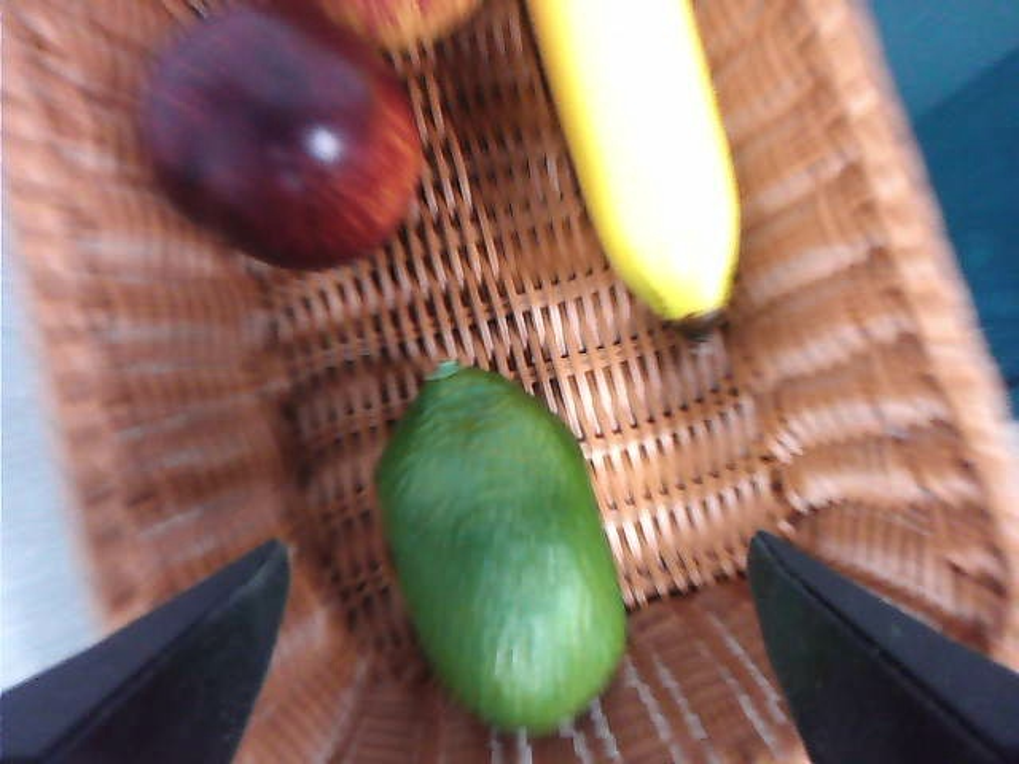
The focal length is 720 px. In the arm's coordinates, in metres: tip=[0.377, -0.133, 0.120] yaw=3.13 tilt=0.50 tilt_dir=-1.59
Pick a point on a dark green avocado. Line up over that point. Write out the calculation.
Dark green avocado: pixel (502, 549)
Going straight down, the gripper lands at: (525, 542)
Offset right in the image ≈ -0.005 m
Offset up in the image ≈ -0.002 m
Image right, in the arm's axes = (cos(yaw), sin(yaw)) = (cos(3.13), sin(3.13)) = (-1.000, 0.012)
Image up, in the arm's axes = (-sin(yaw), cos(yaw)) = (-0.012, -1.000)
Move = offset right × image right + offset up × image up = -0.005 × (-1.000, 0.012) + (-0.002) × (-0.012, -1.000) = (0.005, 0.002) m
Target = tip + move = (0.377, -0.133) + (0.005, 0.002) = (0.382, -0.131) m
Length of the move = √(0.005² + 0.002²) = 0.005 m
Already lined up (within 0.02 m)? 0.005 < 0.02, so yes
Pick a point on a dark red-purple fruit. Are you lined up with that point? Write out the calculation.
Dark red-purple fruit: pixel (282, 134)
Going straight down, the gripper lands at: (525, 542)
Offset right in the image ≈ -0.053 m
Offset up in the image ≈ 0.088 m
Image right, in the arm's axes = (cos(yaw), sin(yaw)) = (cos(3.13), sin(3.13)) = (-1.000, 0.012)
Image up, in the arm's axes = (-sin(yaw), cos(yaw)) = (-0.012, -1.000)
Move = offset right × image right + offset up × image up = -0.053 × (-1.000, 0.012) + 0.088 × (-0.012, -1.000) = (0.052, -0.089) m
Target = tip + move = (0.377, -0.133) + (0.052, -0.089) = (0.429, -0.222) m
Length of the move = √(0.052² + (-0.089)²) = 0.103 m
Lined up (within 0.02 m)? 0.103 ≥ 0.02, so no
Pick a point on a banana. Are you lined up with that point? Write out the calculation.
Banana: pixel (640, 144)
Going straight down, the gripper lands at: (525, 542)
Offset right in the image ≈ 0.030 m
Offset up in the image ≈ 0.097 m
Image right, in the arm's axes = (cos(yaw), sin(yaw)) = (cos(3.13), sin(3.13)) = (-1.000, 0.012)
Image up, in the arm's axes = (-sin(yaw), cos(yaw)) = (-0.012, -1.000)
Move = offset right × image right + offset up × image up = 0.030 × (-1.000, 0.012) + 0.097 × (-0.012, -1.000) = (-0.031, -0.097) m
Target = tip + move = (0.377, -0.133) + (-0.031, -0.097) = (0.346, -0.230) m
Length of the move = √((-0.031)² + (-0.097)²) = 0.102 m
Lined up (within 0.02 m)? 0.102 ≥ 0.02, so no
